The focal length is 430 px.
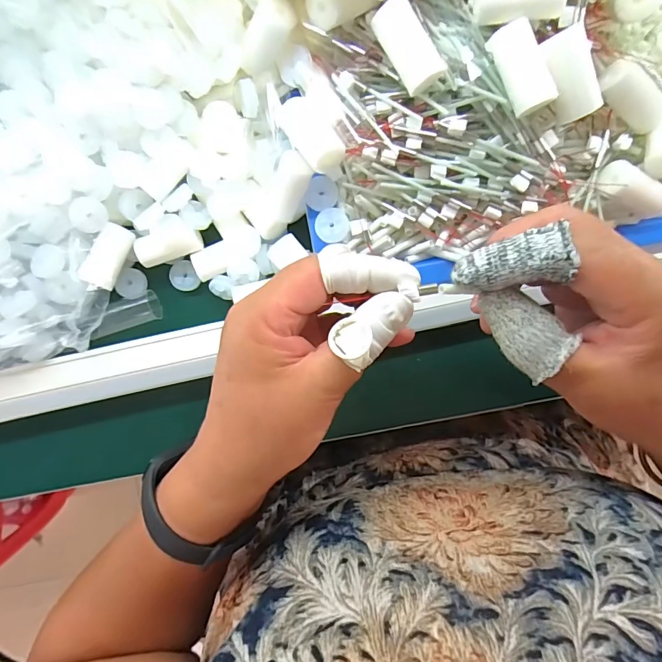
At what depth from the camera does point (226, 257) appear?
286mm

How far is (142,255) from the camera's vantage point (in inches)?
11.03

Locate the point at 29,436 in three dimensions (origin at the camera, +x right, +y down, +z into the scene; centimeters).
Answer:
(-21.7, 7.6, 30.8)

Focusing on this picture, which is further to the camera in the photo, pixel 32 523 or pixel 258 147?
pixel 32 523

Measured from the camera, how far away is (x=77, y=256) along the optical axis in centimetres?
26.9

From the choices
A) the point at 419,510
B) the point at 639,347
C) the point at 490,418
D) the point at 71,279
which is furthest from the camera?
the point at 490,418

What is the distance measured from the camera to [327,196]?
26.8 cm

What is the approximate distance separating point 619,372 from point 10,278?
0.335 meters

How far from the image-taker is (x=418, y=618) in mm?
189

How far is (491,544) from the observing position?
21.2cm

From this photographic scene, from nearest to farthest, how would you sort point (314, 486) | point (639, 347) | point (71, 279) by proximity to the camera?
point (639, 347)
point (71, 279)
point (314, 486)

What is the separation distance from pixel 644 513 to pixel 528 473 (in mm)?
56

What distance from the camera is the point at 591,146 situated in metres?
0.254

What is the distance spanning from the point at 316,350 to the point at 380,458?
155mm

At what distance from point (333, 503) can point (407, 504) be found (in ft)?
0.142

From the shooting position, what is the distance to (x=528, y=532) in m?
0.215

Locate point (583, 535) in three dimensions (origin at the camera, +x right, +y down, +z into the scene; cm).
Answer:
(12.4, 10.0, 21.0)

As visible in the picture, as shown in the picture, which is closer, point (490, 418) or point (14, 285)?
point (14, 285)

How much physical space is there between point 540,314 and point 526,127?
0.365 ft

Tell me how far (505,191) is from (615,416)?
0.135m

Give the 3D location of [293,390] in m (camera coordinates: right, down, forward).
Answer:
(-0.017, 0.026, 0.190)

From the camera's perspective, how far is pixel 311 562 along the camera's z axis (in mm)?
217

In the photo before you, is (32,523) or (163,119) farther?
(32,523)
